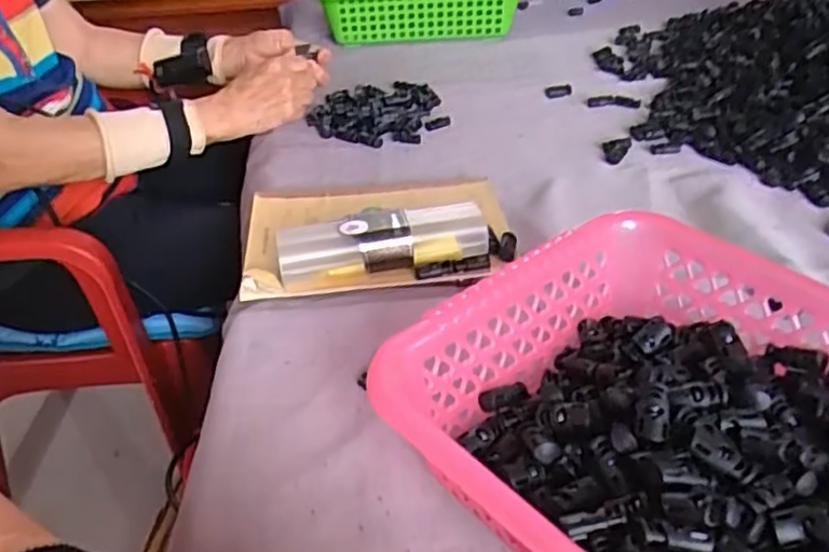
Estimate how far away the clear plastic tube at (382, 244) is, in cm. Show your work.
Edges: (277, 256), (487, 224)
Actual span ≈ 15.7 cm
Span in pixels = √((487 - 277)² + (256 - 224)²) = 212 px
Focal length ≈ 710 px
Depth = focal length · actual span / span in pixels = 710 · 15.7 / 212 = 52.6 cm
